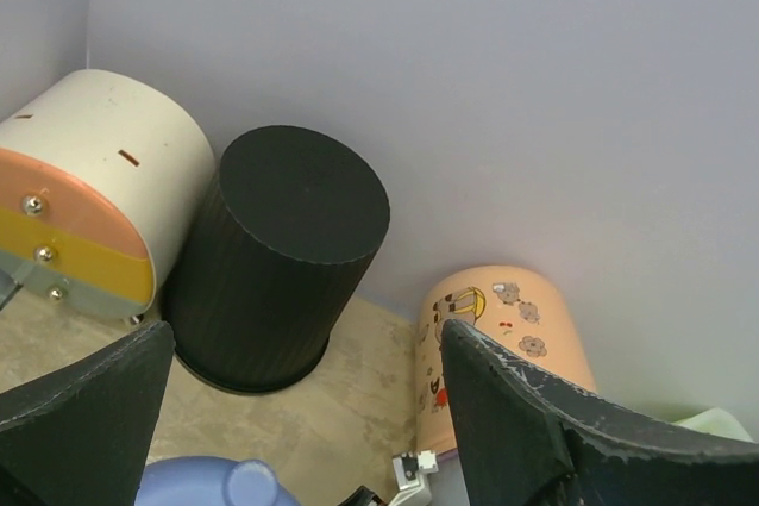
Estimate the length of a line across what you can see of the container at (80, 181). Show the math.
Physical size ≈ 27.7 cm
Edges: (29, 289), (122, 76)
Apparent size = √((122 - 29)² + (289 - 76)²) = 232 px
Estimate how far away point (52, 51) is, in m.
0.56
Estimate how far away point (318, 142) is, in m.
0.57
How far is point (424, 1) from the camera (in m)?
0.49
